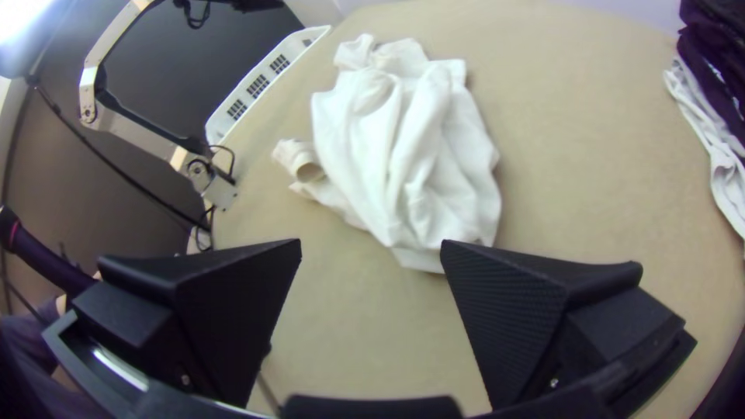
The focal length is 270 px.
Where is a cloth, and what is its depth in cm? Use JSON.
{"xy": [404, 149], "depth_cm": 20.4}
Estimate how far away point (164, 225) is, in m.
1.099
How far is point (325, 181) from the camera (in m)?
0.304
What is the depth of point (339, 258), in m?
0.291
